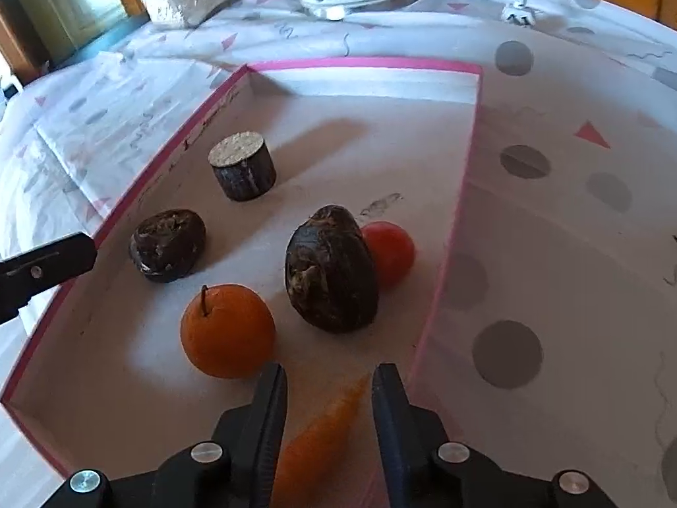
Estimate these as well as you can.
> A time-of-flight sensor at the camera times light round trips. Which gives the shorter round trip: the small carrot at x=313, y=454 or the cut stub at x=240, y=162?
the small carrot
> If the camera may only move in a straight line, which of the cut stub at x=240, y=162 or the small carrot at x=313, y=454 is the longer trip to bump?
the cut stub
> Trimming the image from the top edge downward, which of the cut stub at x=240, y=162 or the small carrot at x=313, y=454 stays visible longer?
the small carrot
